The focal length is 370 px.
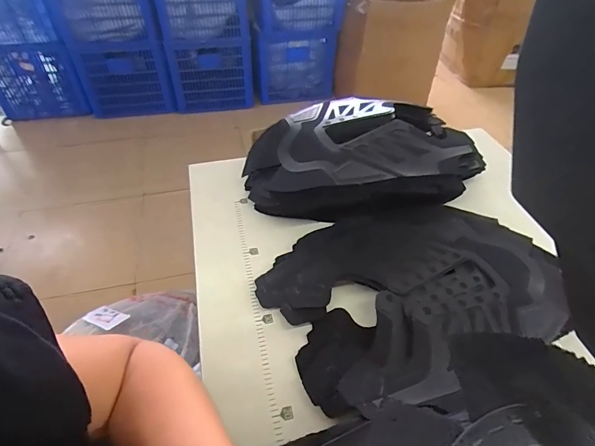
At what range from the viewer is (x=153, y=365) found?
0.958ft

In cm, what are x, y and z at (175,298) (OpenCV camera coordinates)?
(-33.9, 21.1, 102.5)

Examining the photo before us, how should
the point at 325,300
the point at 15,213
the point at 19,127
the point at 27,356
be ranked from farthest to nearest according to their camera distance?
the point at 19,127, the point at 15,213, the point at 325,300, the point at 27,356

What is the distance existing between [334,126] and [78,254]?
137.0 centimetres

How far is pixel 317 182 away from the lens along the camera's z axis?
46.2cm

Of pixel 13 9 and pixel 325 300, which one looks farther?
pixel 13 9

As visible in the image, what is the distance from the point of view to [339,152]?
0.492 metres

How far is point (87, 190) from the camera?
165.1 centimetres

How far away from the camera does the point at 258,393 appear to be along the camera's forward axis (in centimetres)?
36.1

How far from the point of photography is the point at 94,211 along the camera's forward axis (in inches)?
61.96

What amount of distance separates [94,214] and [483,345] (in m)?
1.693

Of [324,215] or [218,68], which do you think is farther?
[218,68]

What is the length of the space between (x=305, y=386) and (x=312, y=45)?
7.377ft

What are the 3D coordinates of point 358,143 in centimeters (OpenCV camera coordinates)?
(8.3, -10.9, 50.2)

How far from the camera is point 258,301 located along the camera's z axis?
420 mm

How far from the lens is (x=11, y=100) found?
2053 millimetres

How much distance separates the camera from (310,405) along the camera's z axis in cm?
34.1

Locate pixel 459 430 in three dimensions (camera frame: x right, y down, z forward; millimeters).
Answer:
(73, 94, 166)

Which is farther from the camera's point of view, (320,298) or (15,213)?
(15,213)

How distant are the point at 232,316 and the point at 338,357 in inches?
5.09

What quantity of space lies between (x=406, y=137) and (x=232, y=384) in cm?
39.0

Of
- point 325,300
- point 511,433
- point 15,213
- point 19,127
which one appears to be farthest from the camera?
point 19,127

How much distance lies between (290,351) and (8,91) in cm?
240.8
